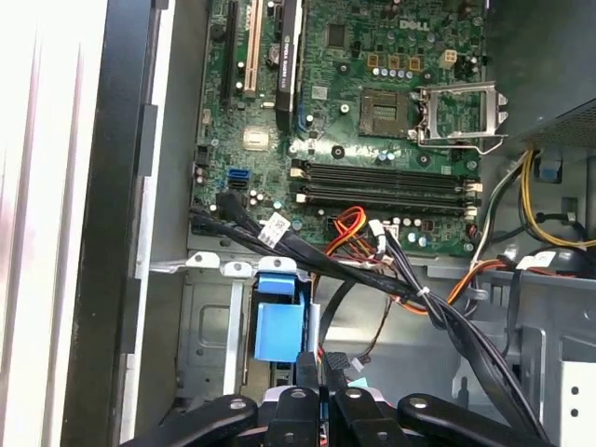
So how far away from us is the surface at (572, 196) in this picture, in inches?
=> 13.2 inches
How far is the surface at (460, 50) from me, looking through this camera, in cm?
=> 32.8 centimetres
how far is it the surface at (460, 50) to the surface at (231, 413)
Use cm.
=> 35.1 centimetres
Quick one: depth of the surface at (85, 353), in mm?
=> 149 millimetres
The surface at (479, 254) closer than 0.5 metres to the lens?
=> yes
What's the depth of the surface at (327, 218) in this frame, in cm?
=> 29.2 centimetres
